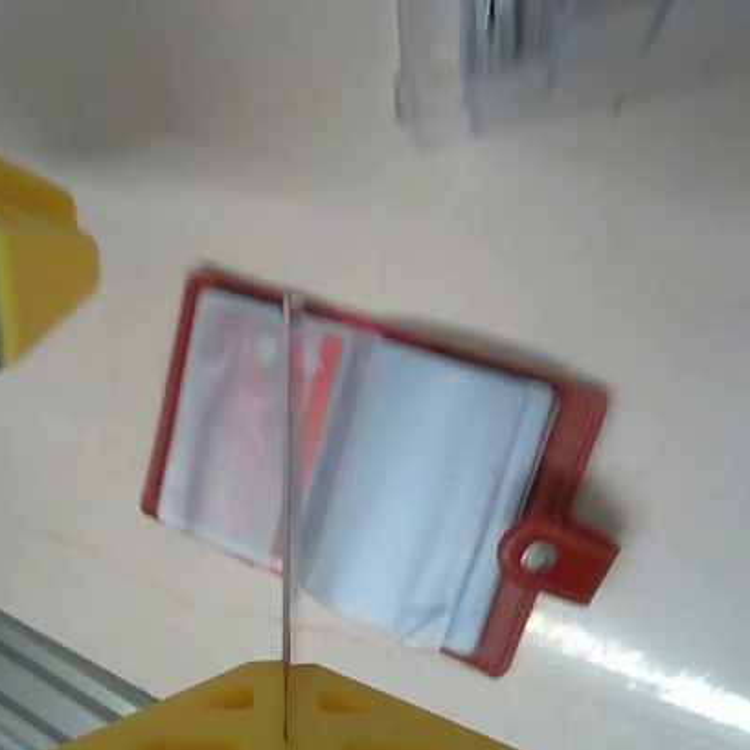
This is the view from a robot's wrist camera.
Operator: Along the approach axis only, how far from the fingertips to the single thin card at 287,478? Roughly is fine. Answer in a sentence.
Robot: To be level with the single thin card at 287,478, the gripper must still advance 168 mm.
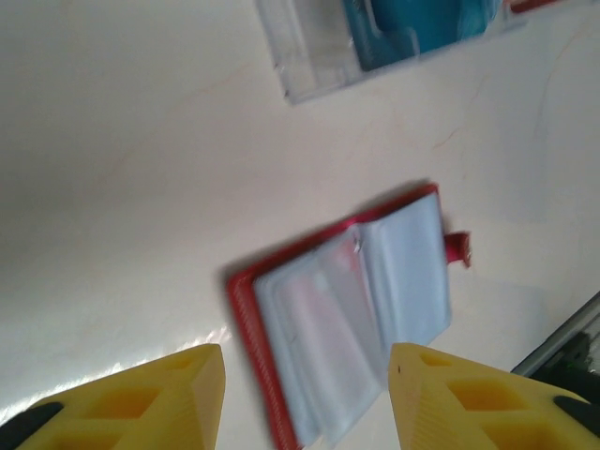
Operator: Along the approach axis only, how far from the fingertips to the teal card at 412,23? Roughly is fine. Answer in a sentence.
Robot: To be level with the teal card at 412,23, the gripper must still advance 100 mm.
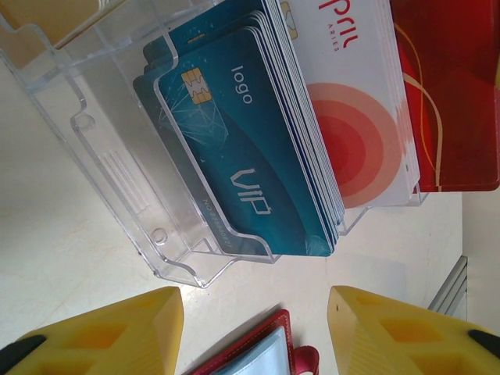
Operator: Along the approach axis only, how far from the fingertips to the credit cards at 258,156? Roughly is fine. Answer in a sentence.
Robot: To be level with the credit cards at 258,156, the gripper must still advance 33 mm.
